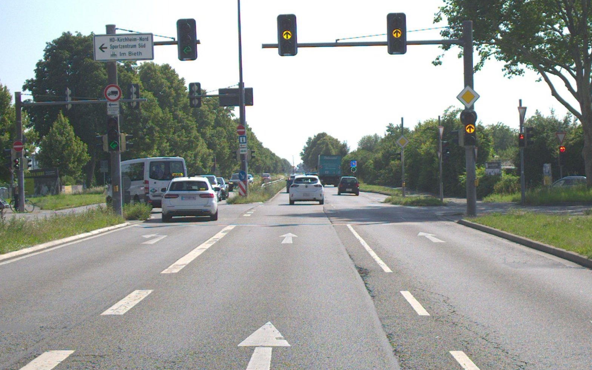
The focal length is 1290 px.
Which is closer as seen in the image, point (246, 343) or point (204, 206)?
point (246, 343)

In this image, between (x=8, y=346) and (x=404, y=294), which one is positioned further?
(x=404, y=294)

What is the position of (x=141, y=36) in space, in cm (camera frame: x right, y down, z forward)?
(-522, -499, 4374)

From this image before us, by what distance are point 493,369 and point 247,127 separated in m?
60.0

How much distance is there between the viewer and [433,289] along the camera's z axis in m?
17.2

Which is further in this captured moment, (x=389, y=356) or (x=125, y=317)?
(x=125, y=317)

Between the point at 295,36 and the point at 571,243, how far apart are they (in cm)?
2002

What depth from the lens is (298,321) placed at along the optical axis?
1380cm

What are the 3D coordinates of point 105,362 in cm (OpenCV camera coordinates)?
(-159, 147, 1079)

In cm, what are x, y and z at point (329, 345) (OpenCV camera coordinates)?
(31, 147, 1192)

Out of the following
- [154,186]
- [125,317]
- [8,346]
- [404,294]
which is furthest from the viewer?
[154,186]

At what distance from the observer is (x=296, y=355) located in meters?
11.2

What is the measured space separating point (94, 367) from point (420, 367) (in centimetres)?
264

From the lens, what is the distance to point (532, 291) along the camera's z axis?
55.7ft

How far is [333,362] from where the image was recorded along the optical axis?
10.8 m

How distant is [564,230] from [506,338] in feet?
57.2

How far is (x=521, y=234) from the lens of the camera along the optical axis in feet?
98.2

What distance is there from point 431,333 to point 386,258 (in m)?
10.6

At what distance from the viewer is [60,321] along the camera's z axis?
1387 cm

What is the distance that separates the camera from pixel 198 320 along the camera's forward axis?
13.9m

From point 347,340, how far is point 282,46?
106 feet

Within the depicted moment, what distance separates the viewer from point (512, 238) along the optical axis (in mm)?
29533

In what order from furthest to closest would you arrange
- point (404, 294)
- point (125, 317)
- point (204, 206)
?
1. point (204, 206)
2. point (404, 294)
3. point (125, 317)
